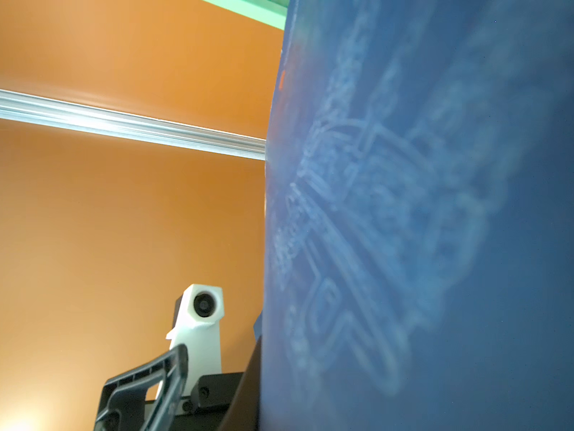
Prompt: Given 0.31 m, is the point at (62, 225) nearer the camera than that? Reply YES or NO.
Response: NO

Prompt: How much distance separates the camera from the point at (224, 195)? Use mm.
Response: 666

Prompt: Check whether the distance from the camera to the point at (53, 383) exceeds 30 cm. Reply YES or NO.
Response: YES

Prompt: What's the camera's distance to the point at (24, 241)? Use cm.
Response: 49.3

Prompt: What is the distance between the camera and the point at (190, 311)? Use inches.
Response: 8.2

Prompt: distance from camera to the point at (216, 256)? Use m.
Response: 0.621

